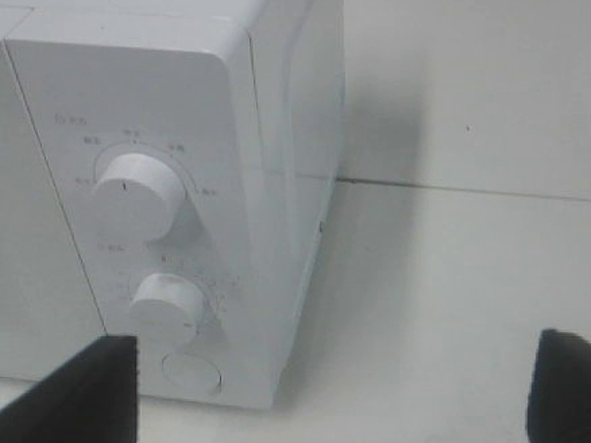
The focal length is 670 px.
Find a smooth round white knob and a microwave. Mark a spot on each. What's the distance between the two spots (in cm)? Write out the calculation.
Smooth round white knob: at (138, 195), depth: about 29.4 cm
Microwave: at (123, 76), depth: about 27.8 cm
Difference in the image plane: about 4.9 cm
Depth difference = 29.4 - 27.8 = 1.6 cm
Straight-line distance = sqrt(difference in the image plane^2 + depth difference^2) = sqrt(4.9^2 + 1.6^2) = 5.2 cm
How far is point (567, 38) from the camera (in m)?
0.823
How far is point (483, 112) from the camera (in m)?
0.694
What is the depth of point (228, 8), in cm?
29.6
